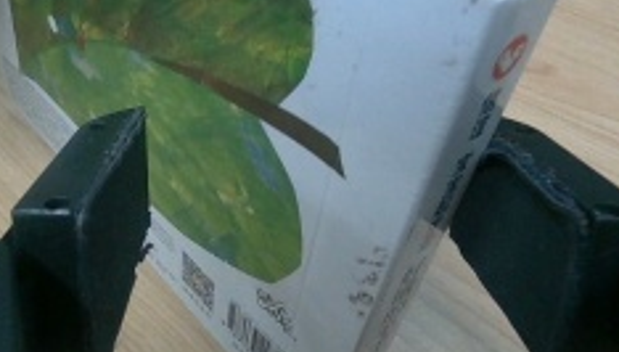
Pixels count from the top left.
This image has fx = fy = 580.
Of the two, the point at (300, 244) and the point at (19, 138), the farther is the point at (19, 138).
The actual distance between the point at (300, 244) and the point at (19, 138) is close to 16.7 centimetres.
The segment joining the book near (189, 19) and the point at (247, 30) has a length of 1.6 centimetres.
